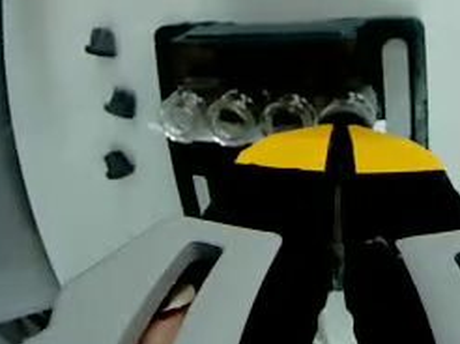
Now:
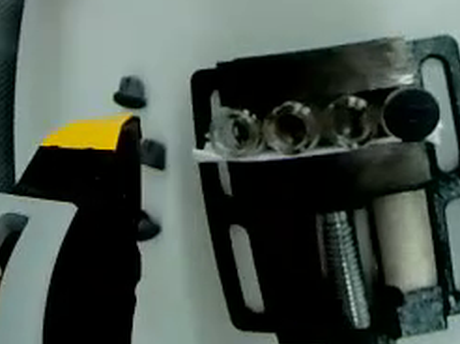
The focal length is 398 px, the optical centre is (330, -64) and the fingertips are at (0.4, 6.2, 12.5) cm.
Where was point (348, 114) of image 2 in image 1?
[288, 114]
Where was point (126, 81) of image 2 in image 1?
[97, 33]
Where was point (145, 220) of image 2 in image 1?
[121, 160]
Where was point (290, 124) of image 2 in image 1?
[231, 117]
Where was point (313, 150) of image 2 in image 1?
[250, 139]
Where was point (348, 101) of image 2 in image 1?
[291, 100]
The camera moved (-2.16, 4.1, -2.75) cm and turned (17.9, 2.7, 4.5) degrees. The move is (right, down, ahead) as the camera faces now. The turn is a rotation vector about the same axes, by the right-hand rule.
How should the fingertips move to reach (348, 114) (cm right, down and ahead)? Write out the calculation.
Same point in image 1: (288, 114)
Lens distortion: large, but it has little effect on this depth
With the camera's turn undone = (288, 114) rotated by (-17.9, -2.7, -4.5) degrees = (280, 301)
Parallax in y = 301 - 114 = 187 px
Pixels from centre = 301 - (-64) = 365 px
Depth = (focal length * move down - pixels from centre * move ahead) / parallax = (398 * 4.1 - 365 * (-2.75)) / 187 = (1631.8 - (-1003.75)) / 187 = 2635.55 / 187 = 14.1 cm
Right of the camera ~ 0.7 cm
Down from the camera ~ 6.8 cm
Offset = (right, down, depth) - fingertips = (0.7, 6.8, 14.1) - (0.4, 6.2, 12.5) = (0.3, 0.6, 1.6) cm
Would the fingertips close on that exact spot? no
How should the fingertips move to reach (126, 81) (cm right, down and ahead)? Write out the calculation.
Same point in image 1: (97, 33)
Lens distortion: large, but it has little effect on this depth
With the camera's turn undone = (97, 33) rotated by (-17.9, -2.7, -4.5) degrees = (48, 211)
Parallax in y = 211 - 81 = 130 px
Pixels from centre = 211 - (-64) = 275 px
Depth = (focal length * move down - pixels from centre * move ahead) / parallax = (398 * 4.1 - 275 * (-2.75)) / 130 = (1631.8 - (-756.25)) / 130 = 2388.05 / 130 = 18.4 cm
Right of the camera ~ -11.0 cm
Down from the camera ~ 7.8 cm
Offset = (right, down, depth) - fingertips = (-11.0, 7.8, 18.4) - (0.4, 6.2, 12.5) = (-11.4, 1.6, 5.9) cm
Would the fingertips close on that exact spot? no
